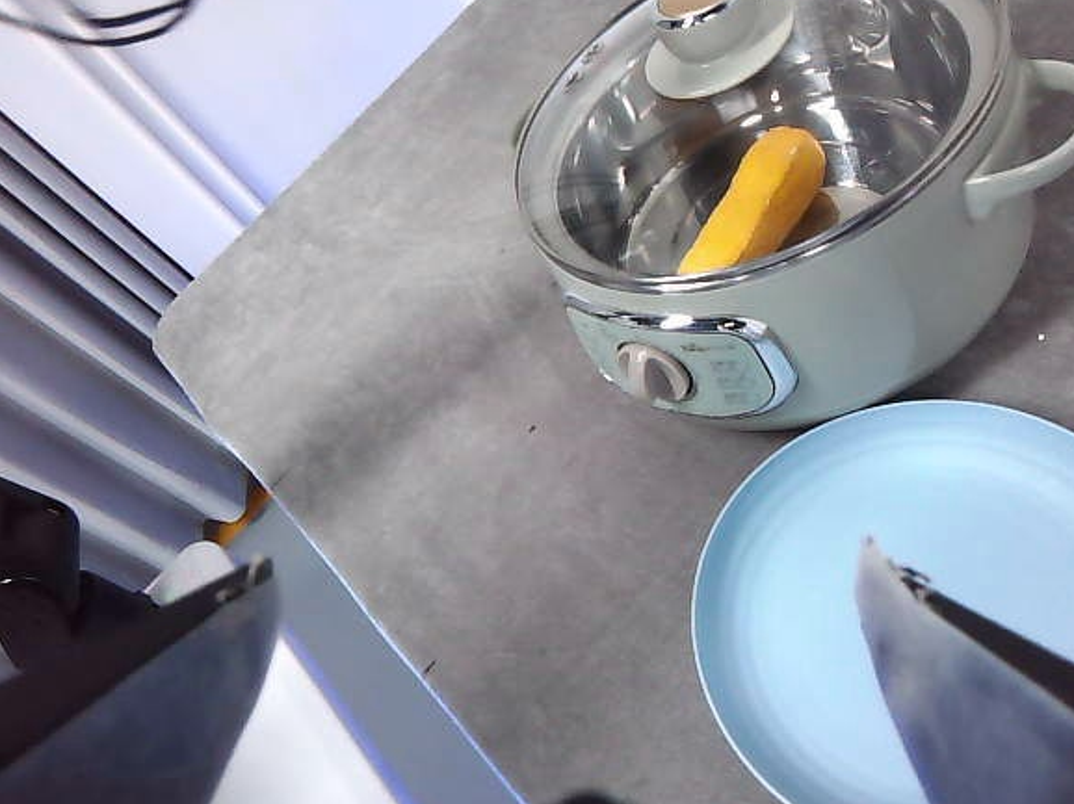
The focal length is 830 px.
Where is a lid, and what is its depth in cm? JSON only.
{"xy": [889, 67], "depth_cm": 46.0}
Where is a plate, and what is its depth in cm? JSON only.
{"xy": [993, 500], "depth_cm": 38.4}
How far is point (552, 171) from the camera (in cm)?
47.0
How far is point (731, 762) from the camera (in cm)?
37.4
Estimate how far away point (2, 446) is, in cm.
140.9
